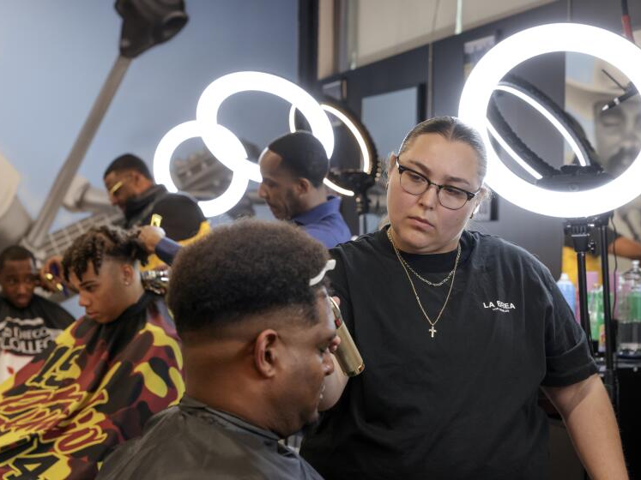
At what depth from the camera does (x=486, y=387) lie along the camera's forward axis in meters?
1.55

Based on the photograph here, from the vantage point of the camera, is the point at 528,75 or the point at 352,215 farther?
the point at 352,215

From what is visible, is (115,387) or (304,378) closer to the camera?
(304,378)

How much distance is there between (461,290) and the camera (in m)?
1.63

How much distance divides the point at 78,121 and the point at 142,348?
2.97m

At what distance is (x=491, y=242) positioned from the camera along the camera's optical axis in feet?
5.66

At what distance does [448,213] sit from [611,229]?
150cm

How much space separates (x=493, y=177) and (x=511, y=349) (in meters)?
0.42

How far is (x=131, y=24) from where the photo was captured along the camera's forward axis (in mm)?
5558

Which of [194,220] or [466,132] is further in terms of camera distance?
[194,220]

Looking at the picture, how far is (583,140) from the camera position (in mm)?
2176

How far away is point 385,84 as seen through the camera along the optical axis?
15.2 feet

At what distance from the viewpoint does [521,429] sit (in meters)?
1.57

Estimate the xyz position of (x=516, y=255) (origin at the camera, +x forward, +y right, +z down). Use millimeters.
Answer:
(1697, 422, 34)

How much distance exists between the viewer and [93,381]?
115 inches

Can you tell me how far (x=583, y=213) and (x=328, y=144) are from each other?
144 cm

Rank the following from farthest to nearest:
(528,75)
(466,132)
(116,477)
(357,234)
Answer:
(357,234)
(528,75)
(466,132)
(116,477)

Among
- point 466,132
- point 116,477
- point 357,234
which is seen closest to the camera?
point 116,477

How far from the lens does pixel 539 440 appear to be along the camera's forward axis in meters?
1.60

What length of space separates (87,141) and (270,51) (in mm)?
1545

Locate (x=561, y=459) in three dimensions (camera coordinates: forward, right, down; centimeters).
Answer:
(258, 79, 72)

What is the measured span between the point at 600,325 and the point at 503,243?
130 cm

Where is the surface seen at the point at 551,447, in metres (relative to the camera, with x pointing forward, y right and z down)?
(2.65, 0.78, 0.70)
